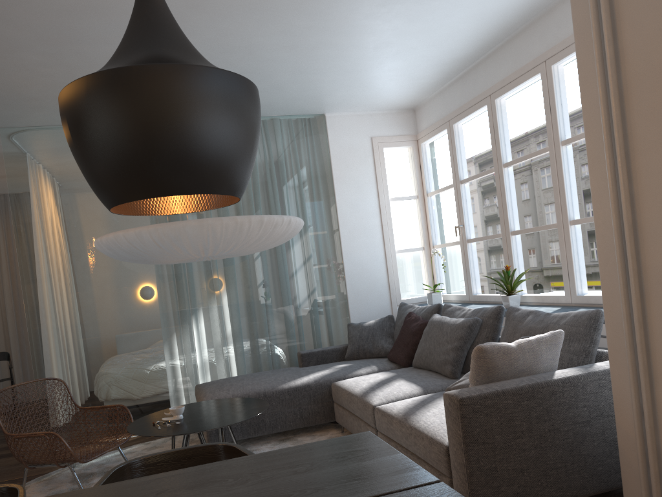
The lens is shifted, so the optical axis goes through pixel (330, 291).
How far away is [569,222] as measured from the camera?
3.83m

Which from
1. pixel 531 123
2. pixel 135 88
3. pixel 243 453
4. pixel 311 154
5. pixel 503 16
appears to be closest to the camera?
pixel 135 88

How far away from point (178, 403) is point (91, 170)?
14.4ft

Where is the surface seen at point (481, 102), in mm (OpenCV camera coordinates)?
(1222, -1534, 4646)

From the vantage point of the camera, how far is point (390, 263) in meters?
5.75

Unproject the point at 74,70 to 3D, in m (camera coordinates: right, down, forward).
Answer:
(-1.73, -1.48, 3.84)

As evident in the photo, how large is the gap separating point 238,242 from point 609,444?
7.79ft

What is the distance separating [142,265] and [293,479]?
396 cm

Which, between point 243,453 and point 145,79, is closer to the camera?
point 145,79

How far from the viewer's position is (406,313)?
200 inches

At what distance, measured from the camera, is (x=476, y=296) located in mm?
5111

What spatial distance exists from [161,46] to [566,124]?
35.8 meters

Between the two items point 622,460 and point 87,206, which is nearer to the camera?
point 622,460

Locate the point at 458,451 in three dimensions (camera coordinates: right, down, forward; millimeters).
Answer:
(543, 680, 2433)

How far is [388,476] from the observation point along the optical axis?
1.51 m

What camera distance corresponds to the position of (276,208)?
5.45 meters

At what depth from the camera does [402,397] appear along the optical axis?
3549mm

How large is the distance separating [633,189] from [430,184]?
38234 mm

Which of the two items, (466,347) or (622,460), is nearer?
(622,460)

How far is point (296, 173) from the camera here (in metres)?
5.51

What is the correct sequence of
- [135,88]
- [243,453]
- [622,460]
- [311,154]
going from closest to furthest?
1. [135,88]
2. [243,453]
3. [622,460]
4. [311,154]

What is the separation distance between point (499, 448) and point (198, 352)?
11.2 feet

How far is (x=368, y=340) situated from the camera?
16.7 ft
